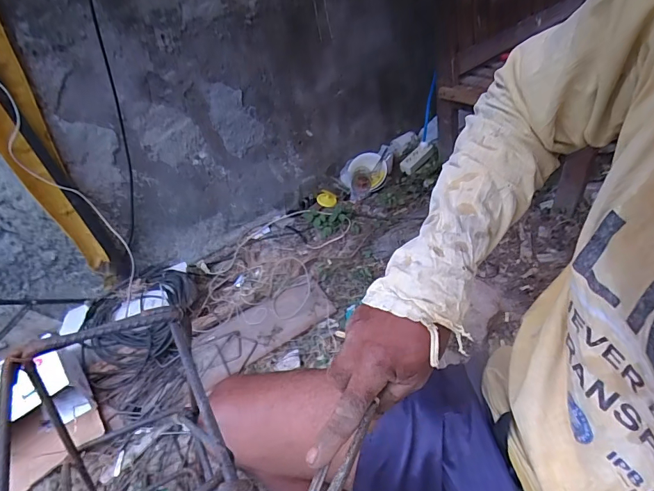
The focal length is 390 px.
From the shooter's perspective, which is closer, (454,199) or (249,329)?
(454,199)

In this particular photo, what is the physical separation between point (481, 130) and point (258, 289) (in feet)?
3.177

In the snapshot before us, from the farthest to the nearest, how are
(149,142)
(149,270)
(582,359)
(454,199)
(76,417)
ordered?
(149,270) > (149,142) > (76,417) > (454,199) > (582,359)

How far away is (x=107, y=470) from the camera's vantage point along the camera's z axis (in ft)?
2.829

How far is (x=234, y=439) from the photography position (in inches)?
17.44

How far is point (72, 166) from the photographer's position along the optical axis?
1.077 metres

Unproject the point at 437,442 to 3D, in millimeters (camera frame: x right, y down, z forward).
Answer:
(120, 214, 425)

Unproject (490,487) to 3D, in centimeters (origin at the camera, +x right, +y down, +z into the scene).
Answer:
(16.3, 24.1, 38.9)

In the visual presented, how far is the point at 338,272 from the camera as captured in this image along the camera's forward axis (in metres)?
1.181

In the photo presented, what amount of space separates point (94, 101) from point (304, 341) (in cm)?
84.3

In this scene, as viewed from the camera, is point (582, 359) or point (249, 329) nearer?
point (582, 359)

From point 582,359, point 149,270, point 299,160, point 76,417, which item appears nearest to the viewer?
point 582,359

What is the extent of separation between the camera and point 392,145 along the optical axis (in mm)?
1678

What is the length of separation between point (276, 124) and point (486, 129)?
1105 millimetres

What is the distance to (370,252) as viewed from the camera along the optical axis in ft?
4.145

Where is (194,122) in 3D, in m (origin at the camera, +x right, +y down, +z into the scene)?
(-0.407, -0.376, 1.199)

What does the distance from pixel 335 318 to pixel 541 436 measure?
0.777 m

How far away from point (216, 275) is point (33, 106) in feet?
2.154

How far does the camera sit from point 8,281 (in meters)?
1.094

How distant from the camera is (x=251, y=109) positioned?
1296 millimetres

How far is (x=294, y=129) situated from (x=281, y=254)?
456 millimetres

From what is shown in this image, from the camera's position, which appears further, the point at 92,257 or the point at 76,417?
the point at 92,257

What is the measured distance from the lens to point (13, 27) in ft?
3.000
